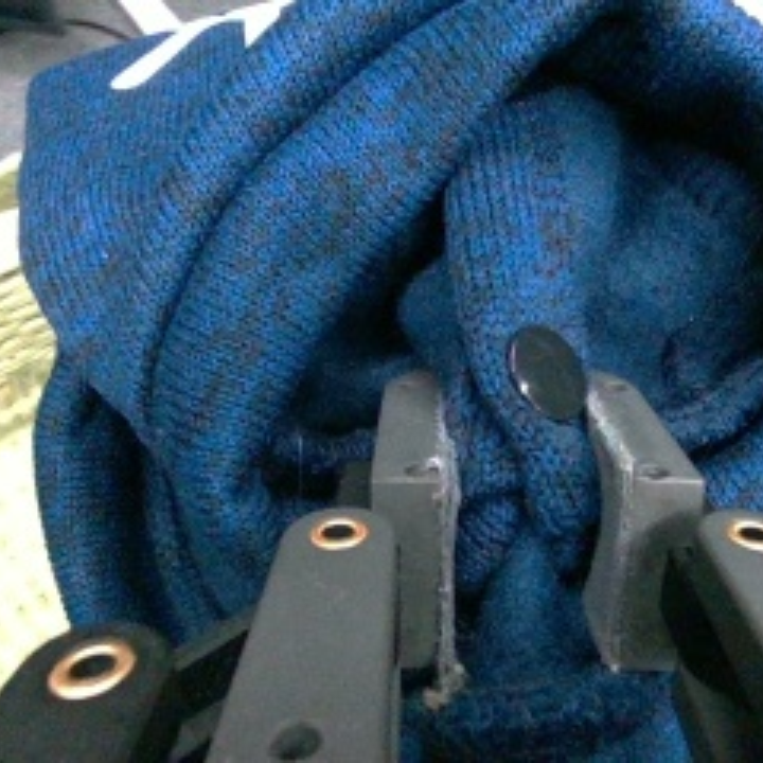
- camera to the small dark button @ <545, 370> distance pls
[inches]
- 3.7 inches or so.
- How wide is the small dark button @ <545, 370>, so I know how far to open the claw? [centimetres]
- I'd say 1.4 centimetres.
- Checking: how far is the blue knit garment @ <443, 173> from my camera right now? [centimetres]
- The depth is 9.2 centimetres.
